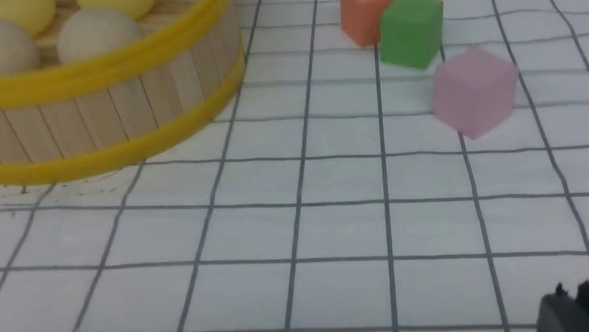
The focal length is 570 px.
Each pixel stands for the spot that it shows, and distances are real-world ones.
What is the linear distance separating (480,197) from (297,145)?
0.361 ft

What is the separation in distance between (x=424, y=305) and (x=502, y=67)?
15.3 cm

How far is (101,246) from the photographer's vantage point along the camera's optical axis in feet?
1.022

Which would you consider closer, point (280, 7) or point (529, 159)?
point (529, 159)

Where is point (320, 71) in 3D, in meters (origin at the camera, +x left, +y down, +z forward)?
(-0.018, -0.066, 0.402)

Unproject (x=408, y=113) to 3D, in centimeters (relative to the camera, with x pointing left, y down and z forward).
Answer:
(-7.1, -3.3, 35.6)

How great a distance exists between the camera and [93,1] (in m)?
0.420

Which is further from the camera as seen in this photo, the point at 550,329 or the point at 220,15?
the point at 220,15

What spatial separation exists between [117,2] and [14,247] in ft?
0.603

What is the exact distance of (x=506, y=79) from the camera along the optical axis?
321 millimetres

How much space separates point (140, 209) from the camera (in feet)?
1.072

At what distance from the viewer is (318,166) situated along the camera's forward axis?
0.327 metres

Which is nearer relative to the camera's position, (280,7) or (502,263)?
(502,263)

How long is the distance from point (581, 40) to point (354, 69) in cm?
16.1

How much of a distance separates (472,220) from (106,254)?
0.190 metres

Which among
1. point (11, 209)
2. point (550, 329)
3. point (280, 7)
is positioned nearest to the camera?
point (550, 329)

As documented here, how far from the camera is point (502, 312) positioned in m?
0.243

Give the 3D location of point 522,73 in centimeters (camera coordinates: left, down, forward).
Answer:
(-15.1, -6.1, 37.2)

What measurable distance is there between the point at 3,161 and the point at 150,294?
0.131 m

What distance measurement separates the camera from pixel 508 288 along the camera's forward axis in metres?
0.251

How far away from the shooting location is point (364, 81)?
38.5 cm

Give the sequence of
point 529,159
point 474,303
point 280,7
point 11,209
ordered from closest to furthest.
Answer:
point 474,303 < point 529,159 < point 11,209 < point 280,7

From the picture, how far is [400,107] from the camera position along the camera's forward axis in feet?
1.186
